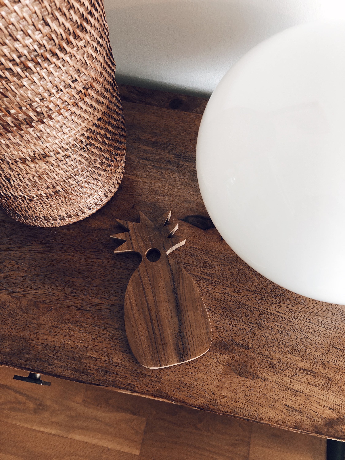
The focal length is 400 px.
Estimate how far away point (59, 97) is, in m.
0.477
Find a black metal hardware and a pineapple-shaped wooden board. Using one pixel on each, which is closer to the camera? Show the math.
Black metal hardware: pixel (32, 379), depth ≈ 74.0 cm
Pineapple-shaped wooden board: pixel (161, 298), depth ≈ 62.9 cm
Comparison: 62.9 < 74.0
Answer: pineapple-shaped wooden board
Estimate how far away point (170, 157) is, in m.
0.746
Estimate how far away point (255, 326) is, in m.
0.632
